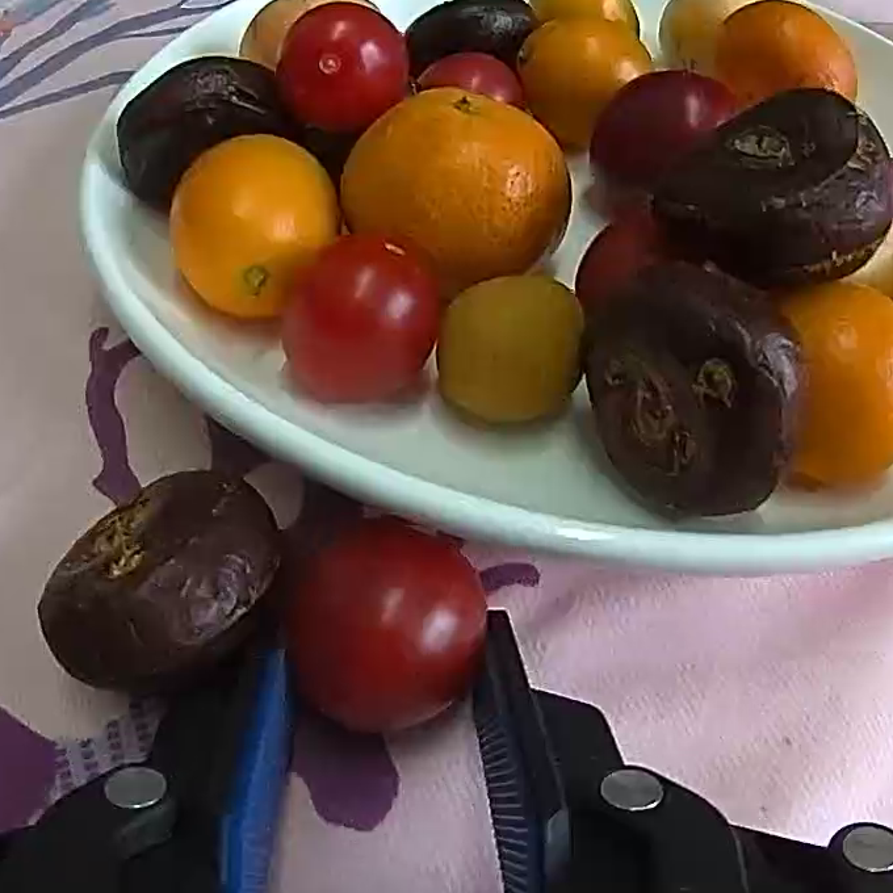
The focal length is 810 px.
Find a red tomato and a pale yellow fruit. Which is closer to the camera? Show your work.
Red tomato: at (384, 619), depth: about 10.9 cm
Pale yellow fruit: at (275, 8), depth: about 19.7 cm
Comparison: 10.9 < 19.7
Answer: red tomato
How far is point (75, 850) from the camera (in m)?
0.066
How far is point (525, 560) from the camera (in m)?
0.141
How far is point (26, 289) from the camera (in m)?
0.196
